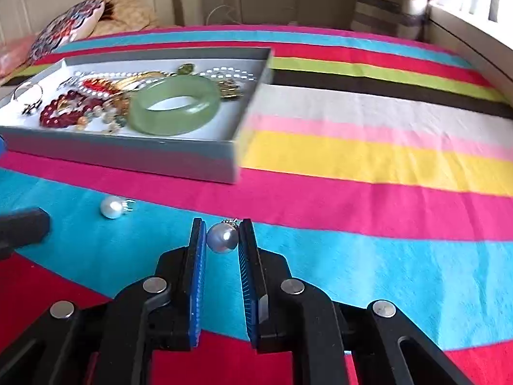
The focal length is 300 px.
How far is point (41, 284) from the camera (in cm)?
13.2
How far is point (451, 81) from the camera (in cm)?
28.8
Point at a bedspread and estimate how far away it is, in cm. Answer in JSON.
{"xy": [409, 271], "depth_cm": 11.8}
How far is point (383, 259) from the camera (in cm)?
12.7
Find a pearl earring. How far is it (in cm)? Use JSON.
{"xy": [223, 236], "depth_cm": 11.4}
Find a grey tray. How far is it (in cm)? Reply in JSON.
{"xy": [120, 153], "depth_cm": 19.1}
